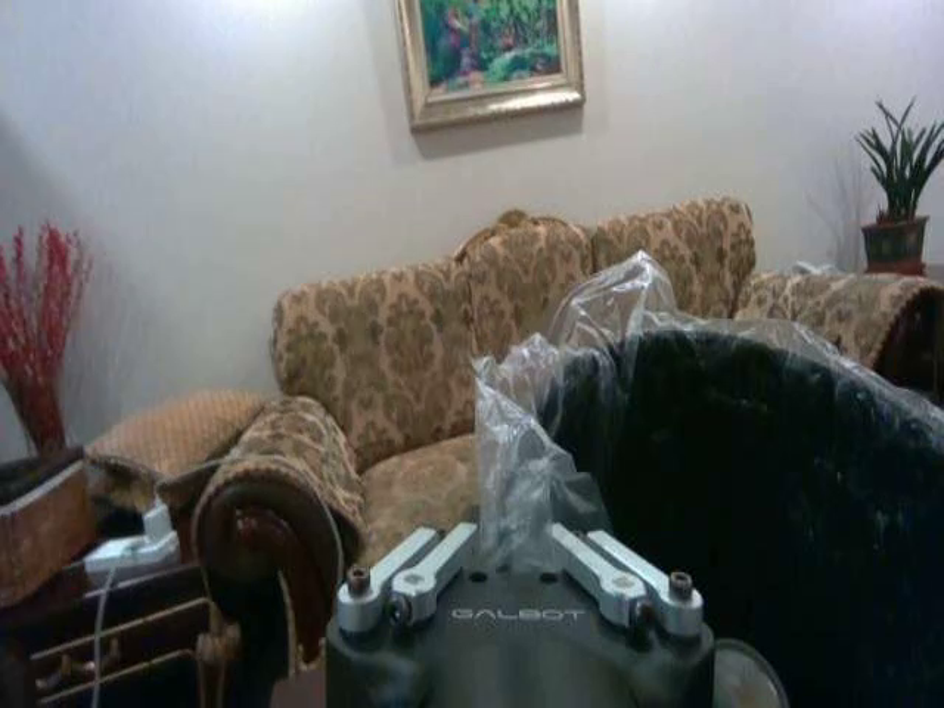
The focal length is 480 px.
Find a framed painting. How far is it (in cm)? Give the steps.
Pixel: (483, 59)
Edges: (405, 65), (579, 47)
Size in pixels = √((579 - 405)² + (65 - 47)²) = 175 px
Actual size ≈ 78.2 cm
Distance from the camera = focal length × actual size / size in pixels = 480 × 78.2 / 175 = 214.5 cm
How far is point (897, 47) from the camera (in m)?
2.552
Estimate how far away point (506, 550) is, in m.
0.217
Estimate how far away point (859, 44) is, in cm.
249.6
